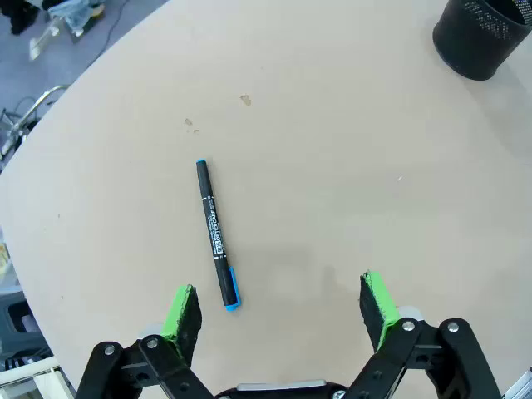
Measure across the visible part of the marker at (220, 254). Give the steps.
Real size ~ 13.2 cm
Endpoints: (199, 159), (233, 309)
Size in pixels = sqrt((233 - 199)**2 + (309 - 159)**2) = 154 px
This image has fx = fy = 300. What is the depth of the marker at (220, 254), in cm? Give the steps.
Distance from the camera = focal length * real size / size in pixels = 300 * 13.2 / 154 = 25.7 cm
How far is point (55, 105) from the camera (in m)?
0.310
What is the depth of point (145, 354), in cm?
8.9
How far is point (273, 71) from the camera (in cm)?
26.4
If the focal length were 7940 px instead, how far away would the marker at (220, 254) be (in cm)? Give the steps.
Distance from the camera = focal length * real size / size in pixels = 7940 * 13.2 / 154 = 680.6 cm
